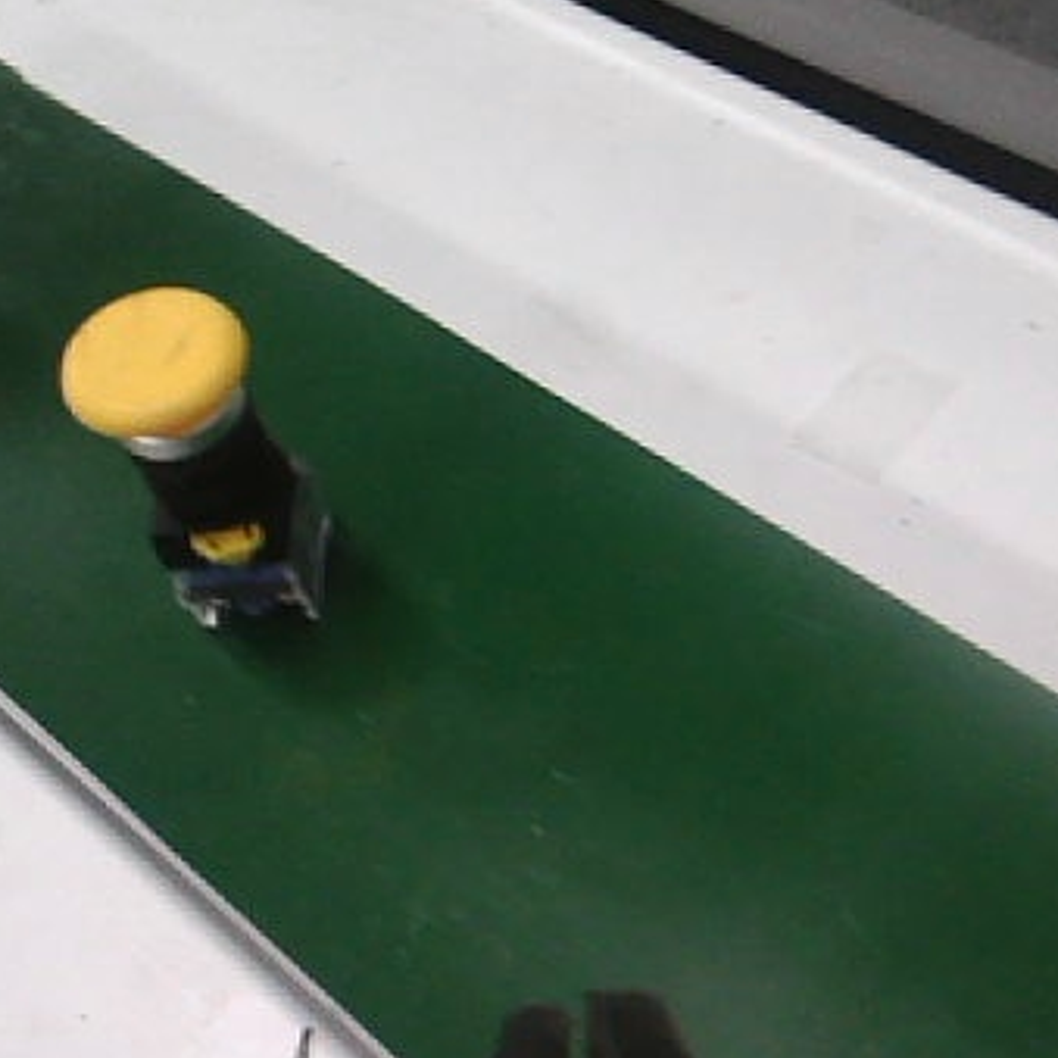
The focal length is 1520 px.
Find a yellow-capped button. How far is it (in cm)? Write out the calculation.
Position in the image: (154, 363)
Endpoints: (63, 363), (248, 363)
Size in pixels = 248 - 63 = 185 px
True size ≈ 3.6 cm
Depth = focal length × true size / size in pixels = 1520 × 3.6 / 185 = 29.6 cm
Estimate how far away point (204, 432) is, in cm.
30.0
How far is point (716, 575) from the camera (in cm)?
34.5
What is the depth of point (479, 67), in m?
0.560
